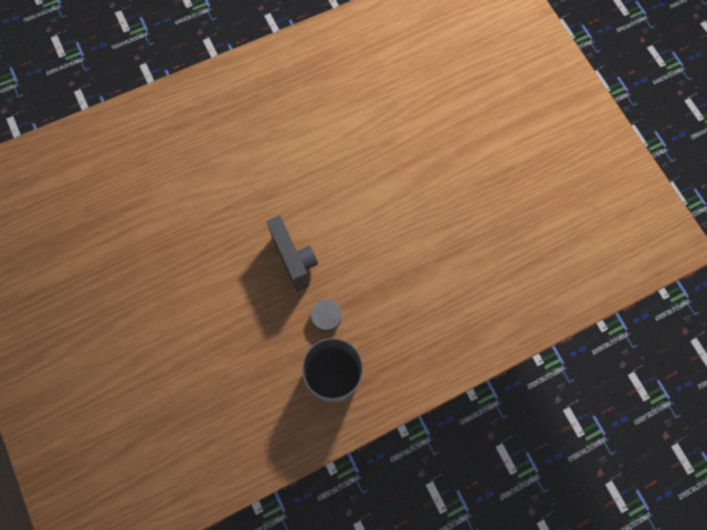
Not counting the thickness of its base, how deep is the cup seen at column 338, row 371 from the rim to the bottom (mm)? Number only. 109
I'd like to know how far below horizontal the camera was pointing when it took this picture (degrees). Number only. 75
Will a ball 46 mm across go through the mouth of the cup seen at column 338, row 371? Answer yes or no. yes
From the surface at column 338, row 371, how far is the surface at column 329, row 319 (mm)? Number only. 89
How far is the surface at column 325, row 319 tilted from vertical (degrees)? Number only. 90
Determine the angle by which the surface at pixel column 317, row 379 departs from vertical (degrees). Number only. 90
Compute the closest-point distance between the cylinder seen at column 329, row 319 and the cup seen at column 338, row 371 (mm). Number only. 28
